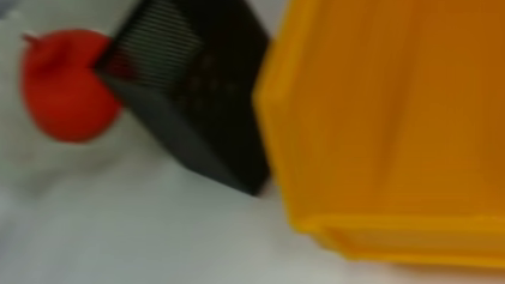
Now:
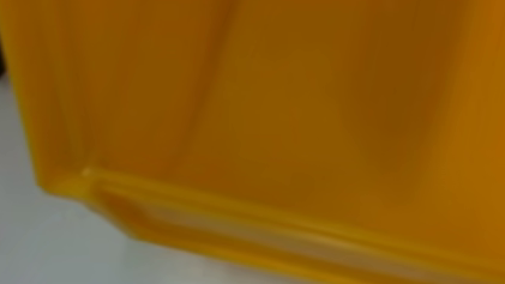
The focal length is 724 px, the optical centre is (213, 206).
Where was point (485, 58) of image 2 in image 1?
out of view
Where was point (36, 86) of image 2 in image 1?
[287, 173]
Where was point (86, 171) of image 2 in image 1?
[317, 217]
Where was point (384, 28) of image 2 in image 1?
[493, 119]
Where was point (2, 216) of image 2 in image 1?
[271, 272]
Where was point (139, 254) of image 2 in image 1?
[356, 279]
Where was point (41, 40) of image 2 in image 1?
[287, 149]
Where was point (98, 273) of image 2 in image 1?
out of view
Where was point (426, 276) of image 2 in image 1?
out of view
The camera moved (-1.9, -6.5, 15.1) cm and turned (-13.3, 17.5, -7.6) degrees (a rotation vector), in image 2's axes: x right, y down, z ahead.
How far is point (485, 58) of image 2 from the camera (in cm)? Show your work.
In image 1: out of view, so can't triangulate
Depth ≈ 23.8 cm
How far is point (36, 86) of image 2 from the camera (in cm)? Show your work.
In image 1: (287, 173)
Lens distortion: small
Without the rotation = (287, 173) rotated by (13.3, -17.5, 7.6) degrees = (77, -8)
Parallax in y = -8 - 86 = -94 px
Pixels from centre = -8 - 206 = -214 px
Depth = (focal length · move down - pixels from centre · move ahead) / parallax = (724 · (-6.5) - (-214) · 15.1) / (-94) = (-4706 - (-3231.4)) / (-94) = -1474.6 / (-94) = 15.7 cm
